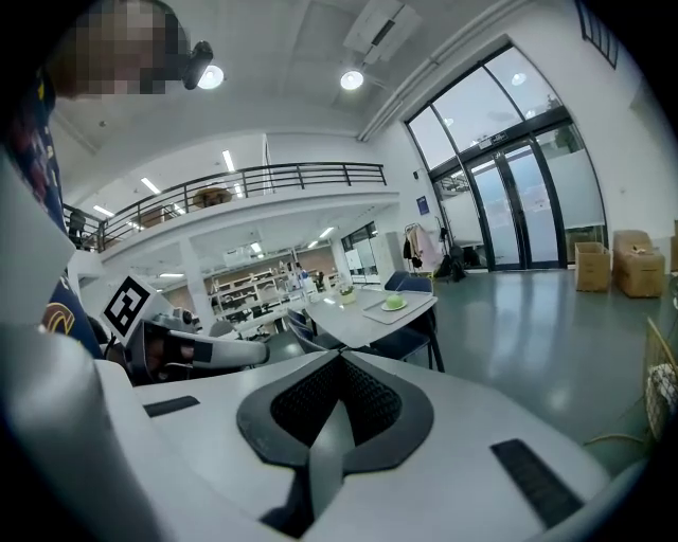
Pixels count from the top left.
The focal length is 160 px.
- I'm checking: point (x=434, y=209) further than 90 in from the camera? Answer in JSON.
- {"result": true}
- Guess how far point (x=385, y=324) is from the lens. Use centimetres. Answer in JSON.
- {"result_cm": 78}
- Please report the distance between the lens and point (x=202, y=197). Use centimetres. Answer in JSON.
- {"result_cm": 274}
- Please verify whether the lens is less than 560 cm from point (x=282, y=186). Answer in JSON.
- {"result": true}
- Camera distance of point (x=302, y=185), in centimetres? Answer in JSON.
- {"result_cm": 349}
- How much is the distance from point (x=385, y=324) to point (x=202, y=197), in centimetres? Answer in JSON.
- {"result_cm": 437}
